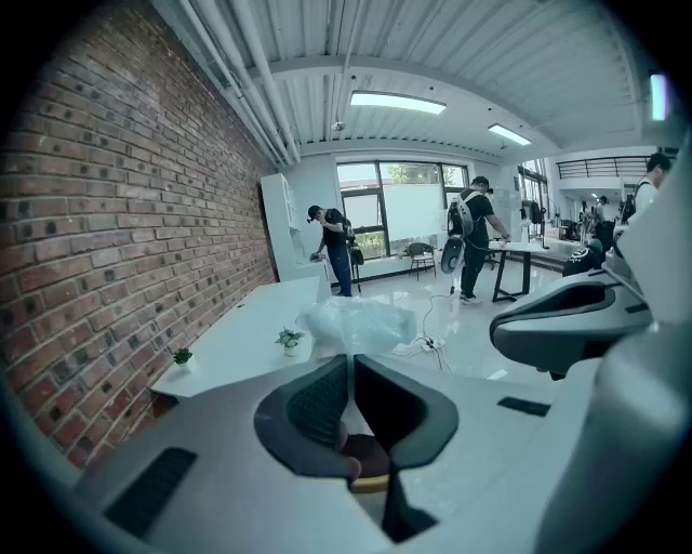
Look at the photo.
Depth reading at point (450, 347) (meters)?
=> approx. 1.29 metres
Say the depth of point (287, 289). Answer in meters.
=> approx. 1.24 metres
Out of point (434, 359) and point (376, 183), which one is the farther away?
=> point (376, 183)
Tell me: point (422, 363) or point (495, 261), which is nearer the camera?
=> point (422, 363)
